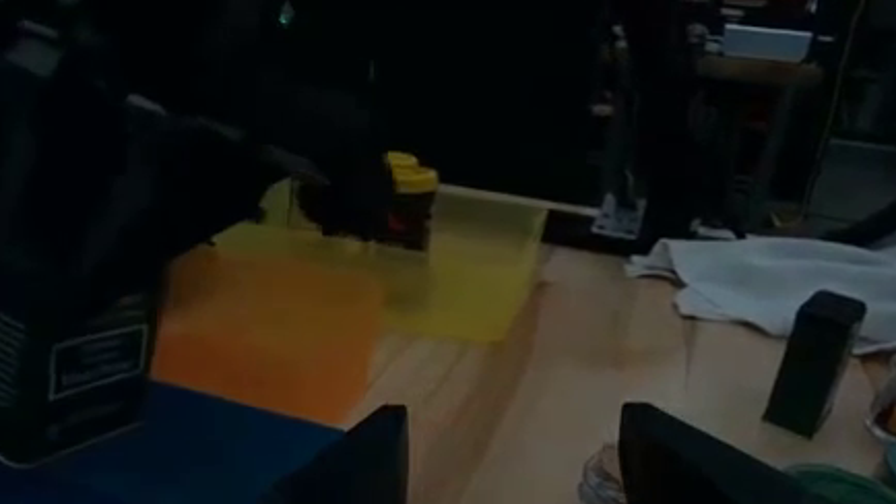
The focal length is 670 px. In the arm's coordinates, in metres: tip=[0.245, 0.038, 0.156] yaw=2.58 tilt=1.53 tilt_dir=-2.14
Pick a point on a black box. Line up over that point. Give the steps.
Black box: pixel (58, 337)
Going straight down, the gripper lands: below the image
Error right in the image: about -0.145 m
Error up in the image: about 0.116 m
Image right, in the arm's axes = (cos(yaw), sin(yaw)) = (cos(2.58), sin(2.58)) = (-0.846, 0.533)
Image up, in the arm's axes = (-sin(yaw), cos(yaw)) = (-0.533, -0.846)
Move = error right * image right + error up * image up = -0.145 * (-0.846, 0.533) + 0.116 * (-0.533, -0.846) = (0.061, -0.175) m
New position = tip + move = (0.245, 0.038) + (0.061, -0.175) = (0.306, -0.137) m
Length of the move = sqrt(0.061^2 + (-0.175)^2) = 0.185 m
Lined up to begin with (within 0.02 m)? 0.185 >= 0.02, so no
